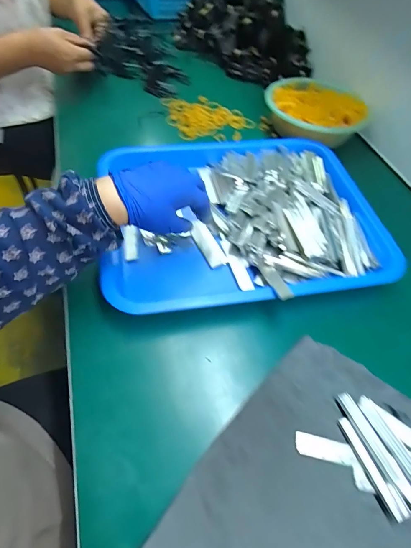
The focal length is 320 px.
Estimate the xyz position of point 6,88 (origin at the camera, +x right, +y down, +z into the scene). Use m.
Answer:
(-0.426, -0.396, 0.675)

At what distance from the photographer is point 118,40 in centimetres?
84.8

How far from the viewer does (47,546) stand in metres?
0.30

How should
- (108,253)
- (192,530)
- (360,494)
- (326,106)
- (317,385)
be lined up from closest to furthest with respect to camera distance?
(192,530), (360,494), (317,385), (108,253), (326,106)

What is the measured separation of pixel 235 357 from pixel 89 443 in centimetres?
16.6

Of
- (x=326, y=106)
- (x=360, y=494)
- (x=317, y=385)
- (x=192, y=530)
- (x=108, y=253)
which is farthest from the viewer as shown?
(x=326, y=106)

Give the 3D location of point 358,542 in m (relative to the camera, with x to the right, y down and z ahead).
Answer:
(0.128, 0.225, 0.278)

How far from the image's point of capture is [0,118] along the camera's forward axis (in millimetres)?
695

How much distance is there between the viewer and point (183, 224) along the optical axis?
0.38 metres

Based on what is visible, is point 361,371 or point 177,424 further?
point 361,371

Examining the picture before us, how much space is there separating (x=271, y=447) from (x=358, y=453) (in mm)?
84

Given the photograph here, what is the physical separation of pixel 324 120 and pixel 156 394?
521 mm

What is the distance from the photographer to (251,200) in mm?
463

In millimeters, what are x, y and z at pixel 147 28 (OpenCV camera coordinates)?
(-165, -697, 904)

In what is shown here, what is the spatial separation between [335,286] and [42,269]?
329 millimetres

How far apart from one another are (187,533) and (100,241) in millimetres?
266

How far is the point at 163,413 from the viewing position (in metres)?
0.32

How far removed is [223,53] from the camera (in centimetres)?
77.3

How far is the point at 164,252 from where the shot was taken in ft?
1.44

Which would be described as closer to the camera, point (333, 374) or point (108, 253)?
point (333, 374)

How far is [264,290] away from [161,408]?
0.17 metres

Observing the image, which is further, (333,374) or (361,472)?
(333,374)

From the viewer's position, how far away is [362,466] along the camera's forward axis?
1.022 feet
